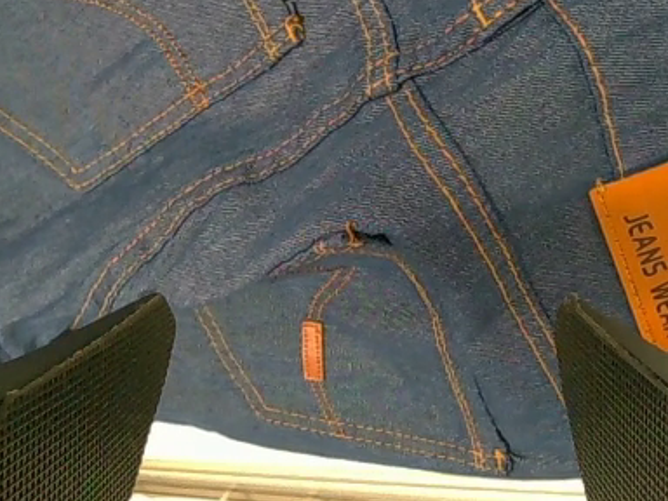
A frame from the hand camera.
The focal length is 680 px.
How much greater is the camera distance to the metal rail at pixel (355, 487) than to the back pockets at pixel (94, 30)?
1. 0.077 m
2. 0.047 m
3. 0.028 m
1. 0.077 m
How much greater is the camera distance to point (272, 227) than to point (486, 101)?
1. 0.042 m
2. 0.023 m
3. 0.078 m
1. 0.042 m
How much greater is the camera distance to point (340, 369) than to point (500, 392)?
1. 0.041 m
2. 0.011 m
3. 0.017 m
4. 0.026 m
1. 0.041 m
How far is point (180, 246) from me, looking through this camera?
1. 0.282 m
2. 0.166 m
1. 0.282 m
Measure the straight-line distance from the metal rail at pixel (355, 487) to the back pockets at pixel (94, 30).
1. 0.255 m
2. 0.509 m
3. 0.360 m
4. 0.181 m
1. 0.255 m
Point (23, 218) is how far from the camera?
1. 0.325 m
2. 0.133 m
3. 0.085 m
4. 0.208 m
1. 0.325 m
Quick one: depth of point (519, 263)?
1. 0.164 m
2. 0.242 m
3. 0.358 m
2. 0.242 m
